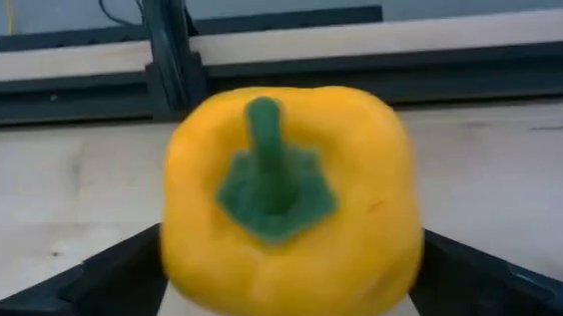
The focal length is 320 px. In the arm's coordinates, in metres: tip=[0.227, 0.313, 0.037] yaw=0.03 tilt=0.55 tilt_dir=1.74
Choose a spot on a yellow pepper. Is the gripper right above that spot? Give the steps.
Yellow pepper: at (290, 208)
Spot straight below the gripper: (282, 238)
Offset right in the image: about 0.002 m
Offset up in the image: about 0.007 m
Image right, in the arm's axes = (cos(yaw), sin(yaw)) = (cos(0.03), sin(0.03)) = (1.000, 0.030)
Image up, in the arm's axes = (-sin(yaw), cos(yaw)) = (-0.030, 1.000)
Move = offset right * image right + offset up * image up = 0.002 * (1.000, 0.030) + 0.007 * (-0.030, 1.000) = (0.002, 0.007) m
Target = tip + move = (0.227, 0.313) + (0.002, 0.007) = (0.229, 0.320) m
Distance to move = sqrt(0.002^2 + 0.007^2) = 0.007 m
Lined up (within 0.02 m)? 0.007 < 0.02, so yes
